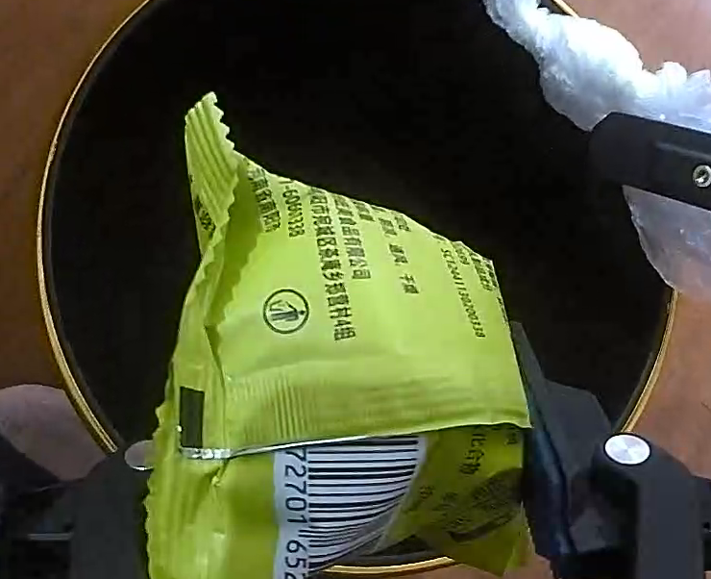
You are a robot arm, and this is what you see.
<question>What's the as-the-crow-flies distance from the lime-green crinkled snack wrapper at (324, 331) to the surface at (426, 349)?</question>
<answer>0.6 inches</answer>
<question>Compute the norm of the vector from the surface at (158, 457) to the surface at (258, 214).
Options: 3.3 inches | 6.8 inches | 1.6 inches</question>
<answer>1.6 inches</answer>
<question>Camera-to-surface at (258, 214) range?
Options: 1.8 inches | 3.7 inches | 5.4 inches | 2.6 inches</question>
<answer>3.7 inches</answer>
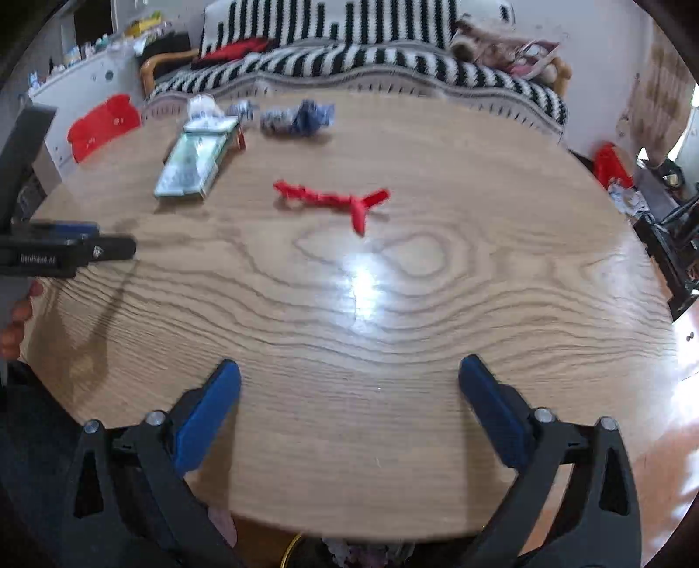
<question>What's the as-the-crow-flies distance from the black-and-white striped sofa at (350, 57) to the surface at (177, 255)?
Options: 59.4 inches | 9.5 inches | 17.5 inches | 32.3 inches</question>
<answer>32.3 inches</answer>
<question>Compute the norm of the vector from the surface at (334, 173) to the surface at (548, 275).
Options: 4.0 inches | 7.3 inches</question>
<answer>7.3 inches</answer>
<question>Camera-to-black-and-white striped sofa at (350, 57) range?
Options: 23.5 inches | 38.9 inches | 14.2 inches | 8.6 inches</question>
<answer>23.5 inches</answer>
